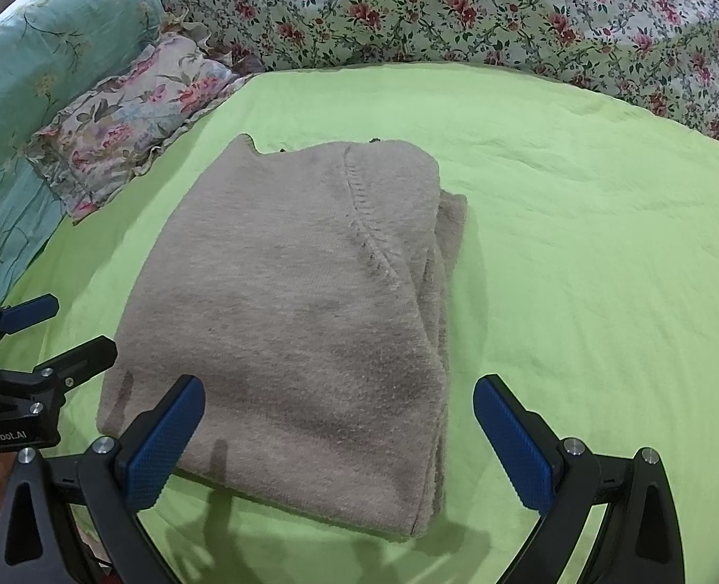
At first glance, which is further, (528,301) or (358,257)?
(528,301)

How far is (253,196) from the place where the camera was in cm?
22.4

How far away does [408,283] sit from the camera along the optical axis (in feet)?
0.51

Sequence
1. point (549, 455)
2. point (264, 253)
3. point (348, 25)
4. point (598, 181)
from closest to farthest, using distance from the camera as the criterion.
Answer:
point (549, 455)
point (264, 253)
point (598, 181)
point (348, 25)

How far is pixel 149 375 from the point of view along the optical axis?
160mm

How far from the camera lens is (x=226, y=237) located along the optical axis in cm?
19.2

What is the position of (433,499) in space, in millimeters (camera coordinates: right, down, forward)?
(36, 96, 124)

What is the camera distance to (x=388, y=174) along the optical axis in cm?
20.2

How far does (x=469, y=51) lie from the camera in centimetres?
35.7

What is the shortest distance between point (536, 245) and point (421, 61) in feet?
1.17

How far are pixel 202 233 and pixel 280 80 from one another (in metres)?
0.40

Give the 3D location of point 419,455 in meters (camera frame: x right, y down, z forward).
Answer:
(0.028, 0.074, 0.130)

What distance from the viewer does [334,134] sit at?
0.34 m

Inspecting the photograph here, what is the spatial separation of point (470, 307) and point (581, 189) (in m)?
0.18

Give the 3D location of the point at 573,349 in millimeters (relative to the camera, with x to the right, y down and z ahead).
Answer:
(145, 39, 179)

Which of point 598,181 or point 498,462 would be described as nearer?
point 498,462

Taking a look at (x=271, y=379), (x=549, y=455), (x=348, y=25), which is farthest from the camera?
(x=348, y=25)

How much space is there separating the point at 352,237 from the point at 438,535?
178mm

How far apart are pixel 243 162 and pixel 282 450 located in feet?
0.80

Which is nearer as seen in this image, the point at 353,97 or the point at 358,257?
the point at 358,257

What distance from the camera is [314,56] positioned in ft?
1.44

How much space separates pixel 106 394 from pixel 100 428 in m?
0.03

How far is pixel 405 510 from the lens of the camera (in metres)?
0.12
